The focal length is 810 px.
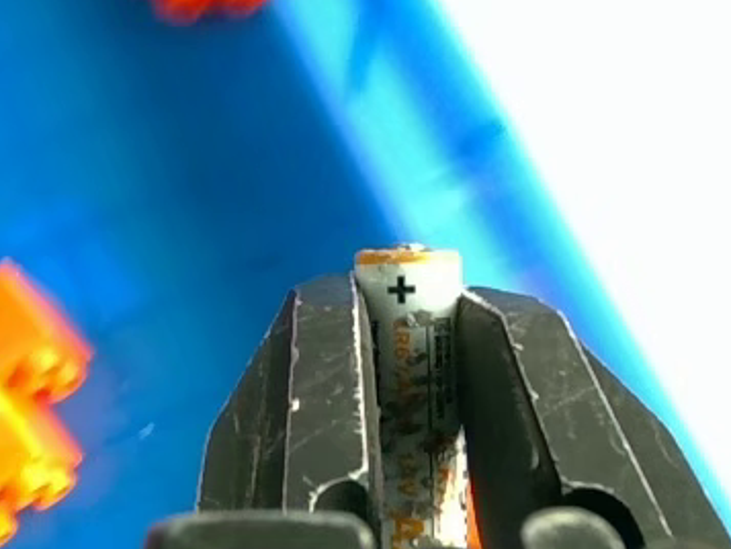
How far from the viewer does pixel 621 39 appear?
19.7 centimetres

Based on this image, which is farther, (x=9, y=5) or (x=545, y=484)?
(x=9, y=5)

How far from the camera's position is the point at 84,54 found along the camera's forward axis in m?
0.198

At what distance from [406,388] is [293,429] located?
0.035 meters

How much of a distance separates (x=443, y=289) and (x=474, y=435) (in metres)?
0.019

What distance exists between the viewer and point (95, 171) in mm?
189

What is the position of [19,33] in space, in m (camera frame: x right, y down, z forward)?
(-0.086, -0.060, 0.200)

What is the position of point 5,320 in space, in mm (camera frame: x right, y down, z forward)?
(-70, 9, 155)

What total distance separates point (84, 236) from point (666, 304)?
13.2 cm

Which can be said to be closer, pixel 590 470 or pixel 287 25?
pixel 590 470

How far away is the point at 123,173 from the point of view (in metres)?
0.189

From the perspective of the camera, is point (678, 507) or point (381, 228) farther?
point (381, 228)

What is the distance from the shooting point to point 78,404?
0.173 m

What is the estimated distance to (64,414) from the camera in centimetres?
17.3

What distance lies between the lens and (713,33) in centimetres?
20.0

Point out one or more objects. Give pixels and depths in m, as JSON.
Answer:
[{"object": "slim battery", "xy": [410, 353], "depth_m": 0.100}]

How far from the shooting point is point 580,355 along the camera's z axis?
0.078m

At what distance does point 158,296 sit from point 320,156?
0.050 m
